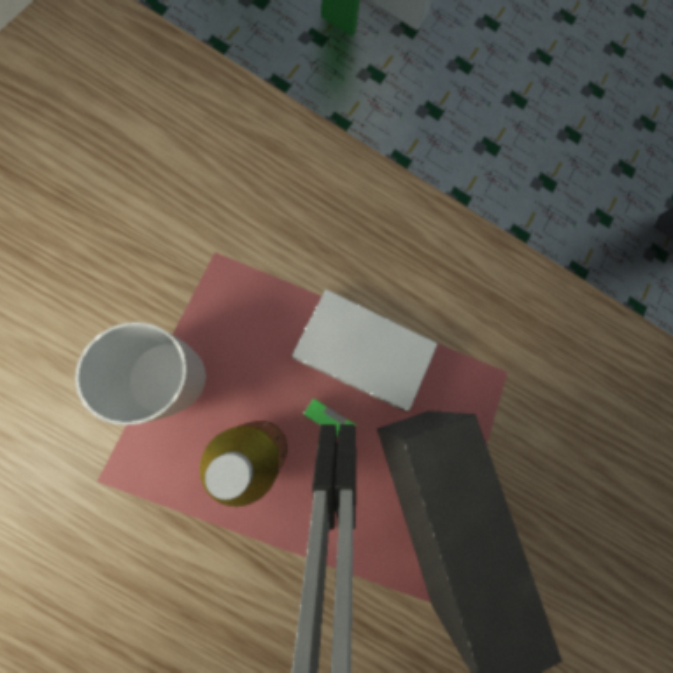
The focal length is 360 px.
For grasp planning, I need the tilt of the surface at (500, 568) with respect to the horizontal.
~0°.
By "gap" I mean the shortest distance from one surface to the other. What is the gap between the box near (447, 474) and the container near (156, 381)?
~195 mm.
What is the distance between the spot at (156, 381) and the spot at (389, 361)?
~258 mm.
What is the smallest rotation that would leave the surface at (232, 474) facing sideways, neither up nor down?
~90°.
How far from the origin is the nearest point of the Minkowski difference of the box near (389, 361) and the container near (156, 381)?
~95 mm.
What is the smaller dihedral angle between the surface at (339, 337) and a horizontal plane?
~0°.
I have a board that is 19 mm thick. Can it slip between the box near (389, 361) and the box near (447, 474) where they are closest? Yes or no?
No.
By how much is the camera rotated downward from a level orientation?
~79°.
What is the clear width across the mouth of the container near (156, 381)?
~86 mm.
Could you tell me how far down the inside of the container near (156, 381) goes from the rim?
~80 mm.
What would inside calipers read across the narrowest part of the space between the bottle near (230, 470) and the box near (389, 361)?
~76 mm.
